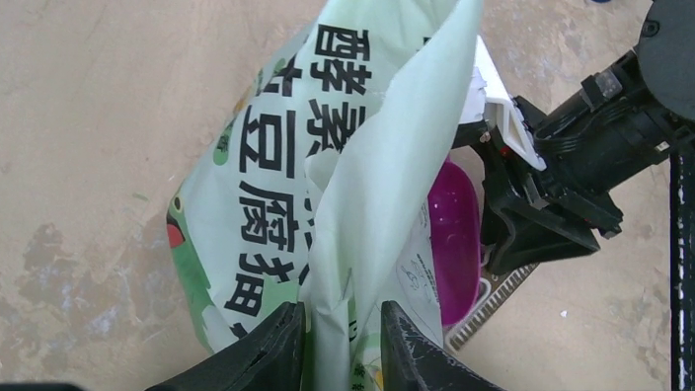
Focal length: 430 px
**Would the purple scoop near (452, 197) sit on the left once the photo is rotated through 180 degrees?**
Yes.

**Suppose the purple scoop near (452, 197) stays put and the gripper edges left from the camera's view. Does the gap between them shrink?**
No.

